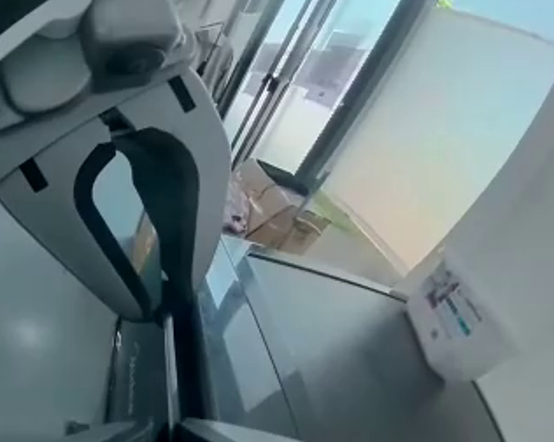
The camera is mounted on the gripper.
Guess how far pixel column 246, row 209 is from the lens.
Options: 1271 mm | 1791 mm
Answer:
1271 mm
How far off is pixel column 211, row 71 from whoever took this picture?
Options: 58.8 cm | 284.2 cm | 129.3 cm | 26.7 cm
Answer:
284.2 cm
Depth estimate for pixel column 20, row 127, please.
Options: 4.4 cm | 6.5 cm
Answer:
6.5 cm
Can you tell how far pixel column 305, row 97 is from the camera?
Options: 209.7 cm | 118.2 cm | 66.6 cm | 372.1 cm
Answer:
209.7 cm
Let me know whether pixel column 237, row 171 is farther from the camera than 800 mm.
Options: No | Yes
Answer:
Yes
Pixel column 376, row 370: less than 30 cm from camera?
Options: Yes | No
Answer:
Yes
